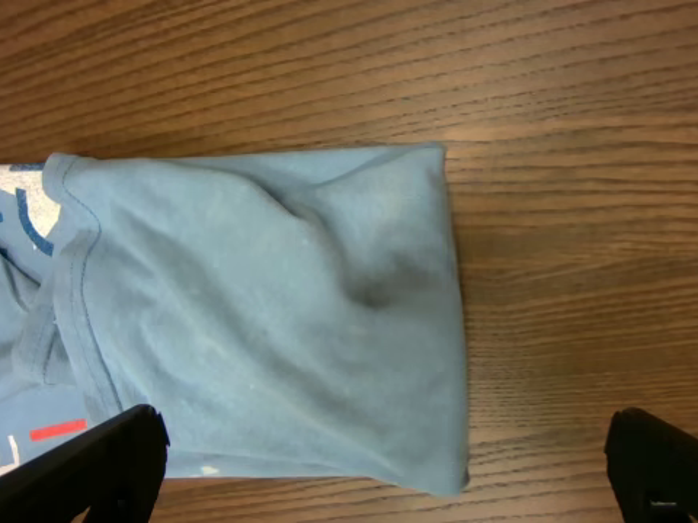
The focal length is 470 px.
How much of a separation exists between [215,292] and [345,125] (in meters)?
0.117

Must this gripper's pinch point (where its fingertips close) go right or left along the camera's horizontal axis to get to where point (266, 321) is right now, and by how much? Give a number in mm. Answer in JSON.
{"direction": "left", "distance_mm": 52}

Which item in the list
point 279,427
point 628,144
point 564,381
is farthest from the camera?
point 279,427

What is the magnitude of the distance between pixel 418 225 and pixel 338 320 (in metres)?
0.067

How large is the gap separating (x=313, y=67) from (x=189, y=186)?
0.094 meters

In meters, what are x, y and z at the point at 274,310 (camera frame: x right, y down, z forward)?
(-0.041, 0.027, 0.264)

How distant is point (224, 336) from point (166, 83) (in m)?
0.143

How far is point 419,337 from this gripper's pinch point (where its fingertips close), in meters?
0.164

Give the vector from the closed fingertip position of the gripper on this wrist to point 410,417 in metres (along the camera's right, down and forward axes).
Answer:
(0.028, 0.053, 0.167)

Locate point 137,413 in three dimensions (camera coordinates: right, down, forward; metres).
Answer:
(-0.039, 0.028, 0.090)

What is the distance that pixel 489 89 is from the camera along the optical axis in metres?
0.231

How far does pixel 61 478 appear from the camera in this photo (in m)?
0.069

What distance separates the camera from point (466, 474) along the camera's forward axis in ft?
0.860

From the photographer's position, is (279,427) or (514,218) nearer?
(514,218)

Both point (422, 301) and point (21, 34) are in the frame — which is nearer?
point (422, 301)

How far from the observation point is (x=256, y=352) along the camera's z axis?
26.5 cm

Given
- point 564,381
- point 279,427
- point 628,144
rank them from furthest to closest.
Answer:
point 279,427, point 564,381, point 628,144

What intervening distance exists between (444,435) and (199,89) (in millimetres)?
233

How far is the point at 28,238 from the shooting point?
0.974 ft

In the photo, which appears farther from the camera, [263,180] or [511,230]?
[263,180]

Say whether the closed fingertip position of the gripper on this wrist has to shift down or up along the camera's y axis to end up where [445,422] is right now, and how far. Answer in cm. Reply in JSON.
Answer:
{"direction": "down", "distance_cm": 5.5}

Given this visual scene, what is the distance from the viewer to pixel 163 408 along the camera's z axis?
0.281 meters

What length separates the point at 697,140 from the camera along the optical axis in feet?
0.699

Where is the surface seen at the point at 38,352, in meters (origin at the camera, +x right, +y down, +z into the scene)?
(-0.183, 0.054, 0.293)

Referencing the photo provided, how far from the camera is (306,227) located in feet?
0.851

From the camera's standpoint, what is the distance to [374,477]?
10.64 inches

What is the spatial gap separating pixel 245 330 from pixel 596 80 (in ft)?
0.730
